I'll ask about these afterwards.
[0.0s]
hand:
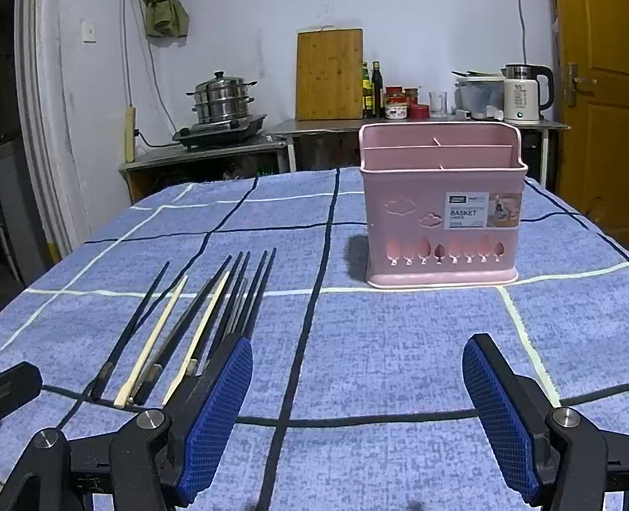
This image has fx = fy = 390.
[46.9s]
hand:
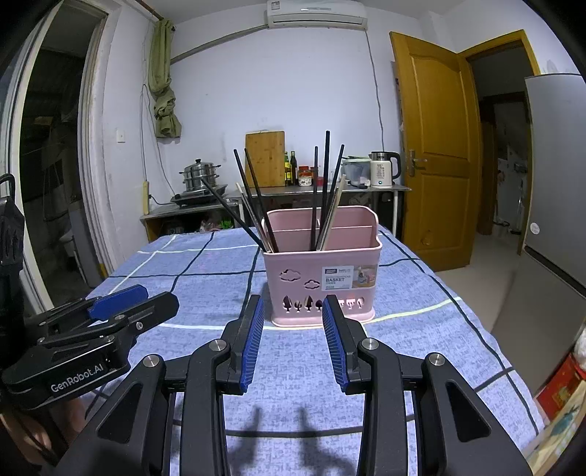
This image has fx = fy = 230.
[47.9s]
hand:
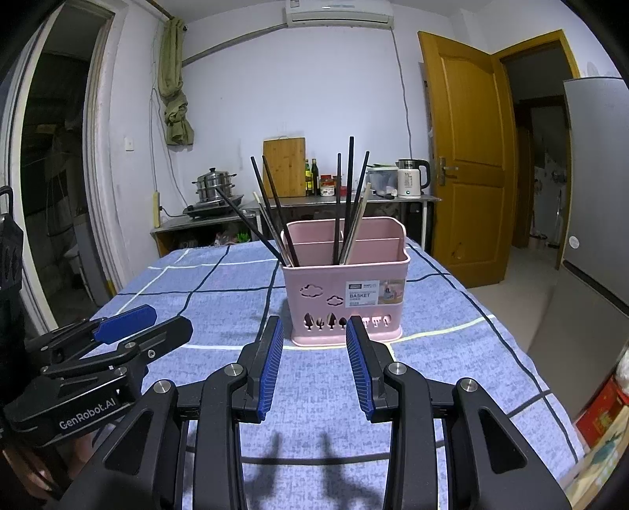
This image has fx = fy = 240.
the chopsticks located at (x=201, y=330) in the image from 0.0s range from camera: 1 ft.
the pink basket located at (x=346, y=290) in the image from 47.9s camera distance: 1 ft.
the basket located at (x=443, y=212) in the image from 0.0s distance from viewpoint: 1 ft.
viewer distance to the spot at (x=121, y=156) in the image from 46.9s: 3 ft.
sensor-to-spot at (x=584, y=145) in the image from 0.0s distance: 4 ft.
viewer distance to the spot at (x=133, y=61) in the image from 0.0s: 5 ft.
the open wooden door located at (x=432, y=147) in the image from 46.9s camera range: 4 ft.
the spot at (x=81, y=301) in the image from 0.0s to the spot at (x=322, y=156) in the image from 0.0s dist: 5 ft.
